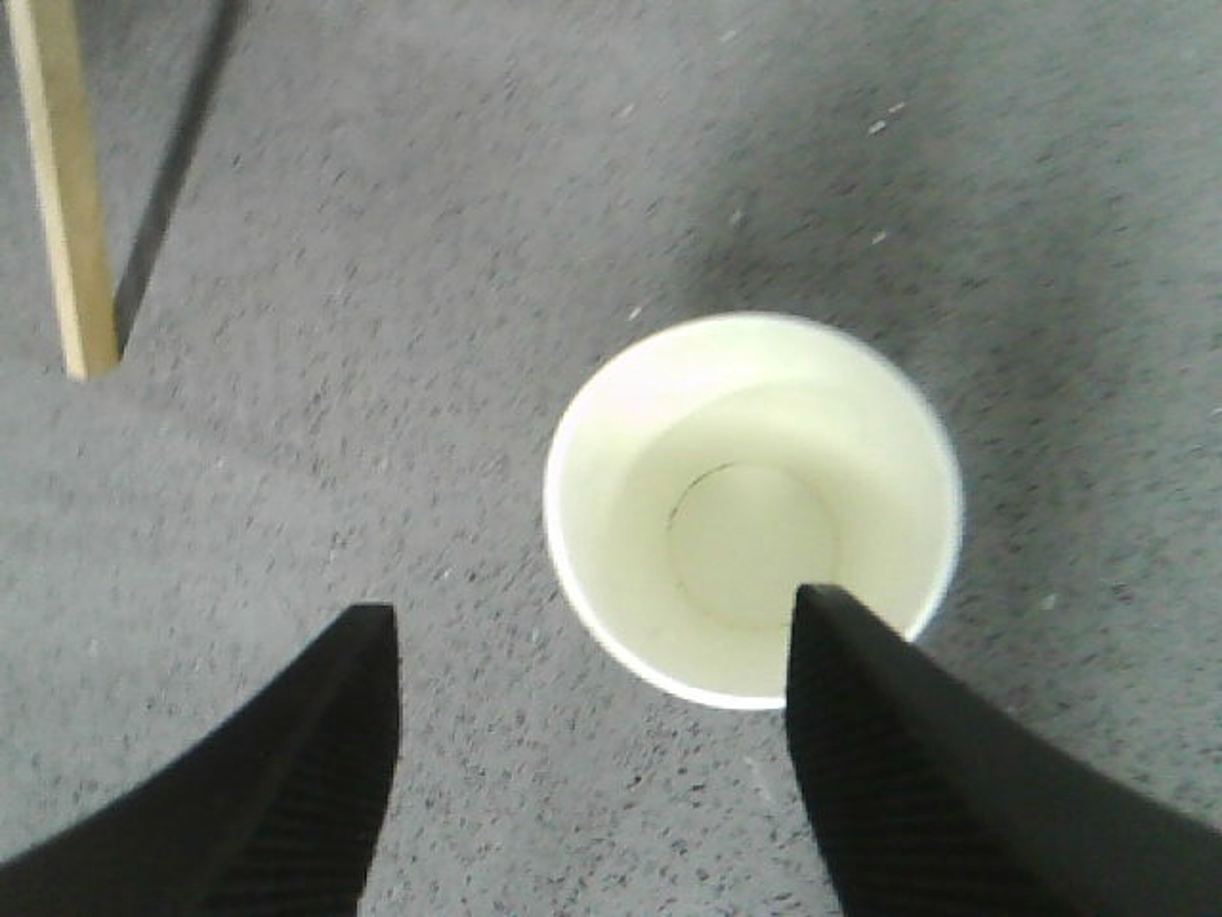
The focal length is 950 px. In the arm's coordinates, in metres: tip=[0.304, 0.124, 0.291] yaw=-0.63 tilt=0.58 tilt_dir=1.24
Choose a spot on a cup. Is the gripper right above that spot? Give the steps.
Cup: pixel (749, 457)
Spot straight below the gripper: (695, 612)
Gap right in the image ≈ 0.018 m
Gap up in the image ≈ 0.052 m
Image right, in the arm's axes = (cos(yaw), sin(yaw)) = (cos(-0.63), sin(-0.63)) = (0.808, -0.589)
Image up, in the arm's axes = (-sin(yaw), cos(yaw)) = (0.589, 0.808)
Move = gap right * image right + gap up * image up = 0.018 * (0.808, -0.589) + 0.052 * (0.589, 0.808) = (0.045, 0.031) m
New position = tip + move = (0.304, 0.124) + (0.045, 0.031) = (0.349, 0.155) m
Distance to move = sqrt(0.045^2 + 0.031^2) = 0.055 m
Lined up (within 0.02 m)? 0.055 >= 0.02, so no
